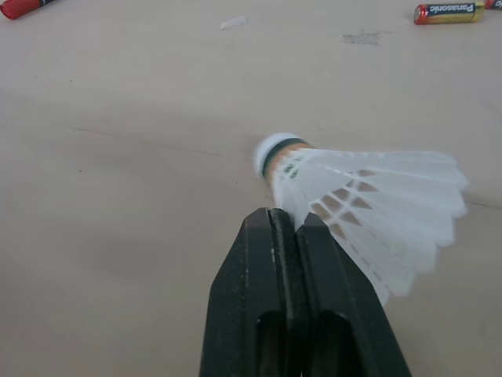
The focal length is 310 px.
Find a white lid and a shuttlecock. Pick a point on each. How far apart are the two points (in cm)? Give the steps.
White lid: at (267, 144), depth ≈ 14.5 cm
Shuttlecock: at (354, 195), depth ≈ 12.5 cm
Gap across the image ≈ 4.2 cm
Depth gap = 14.5 - 12.5 = 2.0 cm
Distance = sqrt(gap across the image^2 + depth gap^2) = sqrt(4.2^2 + 2.0^2) = 4.7 cm
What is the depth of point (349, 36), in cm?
25.4
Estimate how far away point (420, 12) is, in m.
0.247
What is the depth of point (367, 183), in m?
0.125
